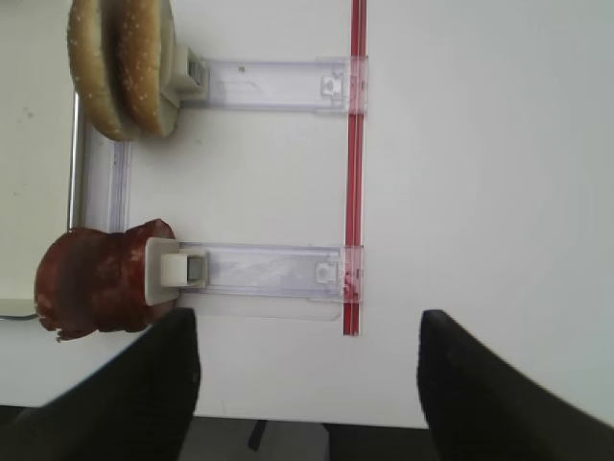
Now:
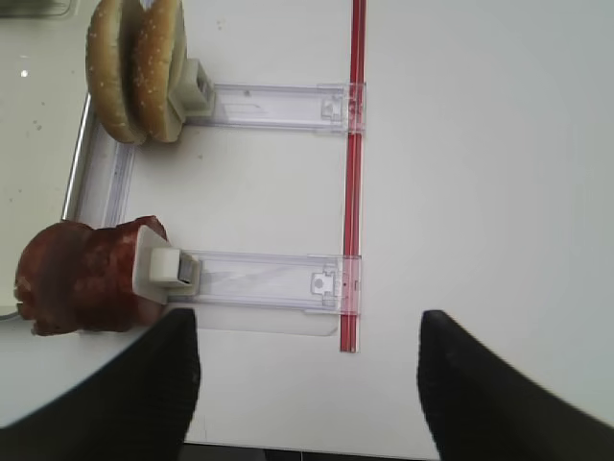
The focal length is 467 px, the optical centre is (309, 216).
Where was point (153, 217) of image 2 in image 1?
[159, 220]
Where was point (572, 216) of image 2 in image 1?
[575, 198]
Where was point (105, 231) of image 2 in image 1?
[113, 239]
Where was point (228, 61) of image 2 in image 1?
[220, 33]
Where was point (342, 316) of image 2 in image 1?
[345, 303]
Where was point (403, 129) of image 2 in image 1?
[407, 107]
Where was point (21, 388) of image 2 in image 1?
[53, 373]
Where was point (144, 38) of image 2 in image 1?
[129, 37]
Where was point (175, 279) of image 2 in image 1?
[184, 283]
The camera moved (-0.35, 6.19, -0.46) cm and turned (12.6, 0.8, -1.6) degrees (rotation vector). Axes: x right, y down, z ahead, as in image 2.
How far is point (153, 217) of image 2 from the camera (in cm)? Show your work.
Same point in image 1: (159, 220)
Lens distortion: small
With the camera's turn undone = (159, 220) rotated by (-12.6, -0.8, 1.6) degrees = (146, 320)
Parallax in y = 320 - 217 = 103 px
Pixels from centre = 320 - 216 = 104 px
Depth = (focal length × move down - pixels from centre × move ahead) / parallax = (467 × 6.19 - 104 × (-0.46)) / 103 = (2890.73 - (-47.84)) / 103 = 2938.57 / 103 = 28.5 cm
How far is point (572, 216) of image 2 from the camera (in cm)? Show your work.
Same point in image 1: (575, 198)
Lens distortion: small
With the camera's turn undone = (575, 198) rotated by (-12.6, -0.8, 1.6) degrees = (570, 309)
Parallax in y = 309 - 216 = 93 px
Pixels from centre = 309 - 216 = 93 px
Depth = (focal length × move down - pixels from centre × move ahead) / parallax = (467 × 6.19 - 93 × (-0.46)) / 93 = (2890.73 - (-42.78)) / 93 = 2933.51 / 93 = 31.5 cm
